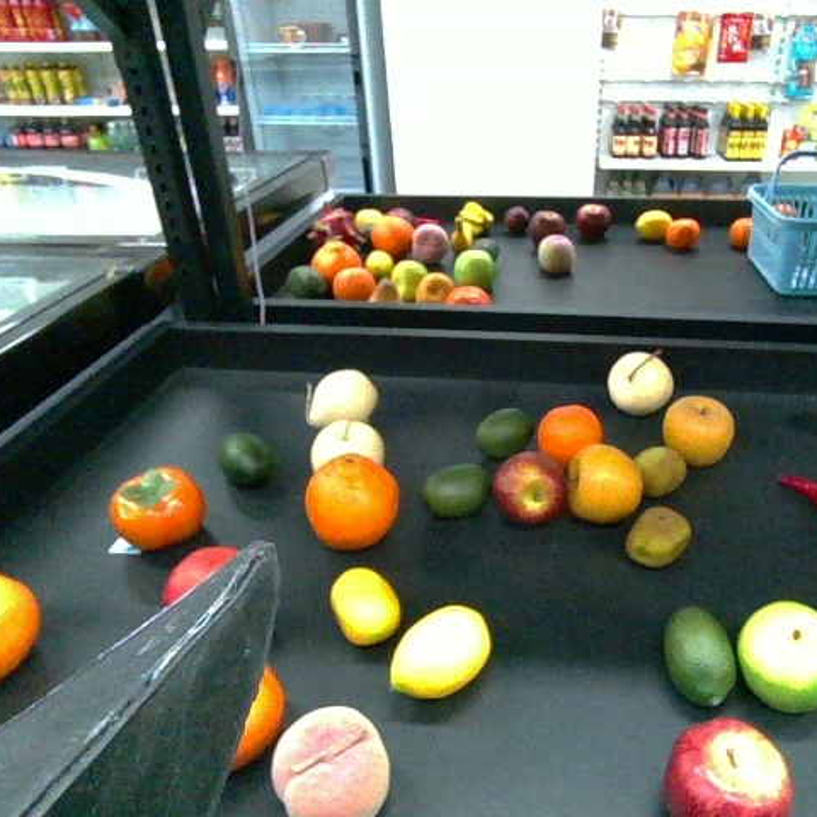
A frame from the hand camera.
proximity winner the peach vs the smaller yellow fruit	the peach
the lemon real width	9 cm
camera depth of the lemon	55 cm
